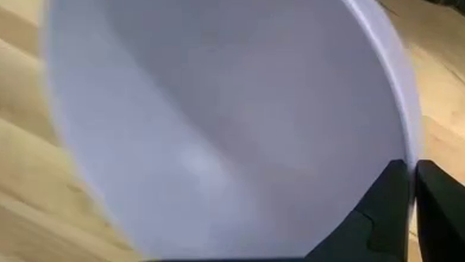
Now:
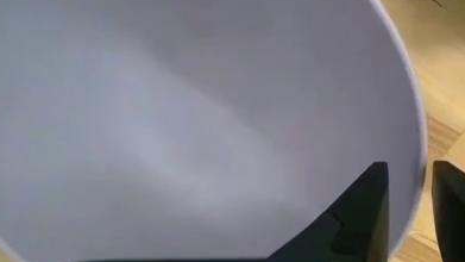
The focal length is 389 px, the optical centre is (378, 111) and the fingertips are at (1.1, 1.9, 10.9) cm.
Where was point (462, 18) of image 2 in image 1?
[411, 22]
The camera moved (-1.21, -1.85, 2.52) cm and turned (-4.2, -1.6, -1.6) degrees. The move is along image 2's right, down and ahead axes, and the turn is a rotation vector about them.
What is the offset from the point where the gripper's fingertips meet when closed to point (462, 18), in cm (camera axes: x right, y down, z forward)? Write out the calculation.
In image 1: (411, 22)
Lens distortion: small
Corrected for the turn = (411, 22) rotated by (4.2, 1.6, 1.6) degrees = (426, -8)
Shift in x = 426 − 462 = -36 px
Pixels from centre = 426 − 378 = 48 px
Depth = (focal length × move right − pixels from centre × move ahead) ÷ shift = (389 × (-1.21) − 48 × 2.52) ÷ (-36) = (-470.69 − 120.96) ÷ (-36) = -591.65 ÷ (-36) = 16.4 cm
Right of the camera = (x − centre x) × depth ÷ focal length = (462 − 378) × 16.4 ÷ 389 = 3.5 cm
Down from the camera = (y − centre y) × depth ÷ focal length = (18 − 111) × 16.4 ÷ 389 = -3.9 cm
From the fingertips = (right, down, depth) − fingertips = (3.5, -3.9, 16.4) − (1.1, 1.9, 10.9) = (2.4, -5.8, 5.5) cm
Between the fingers? no
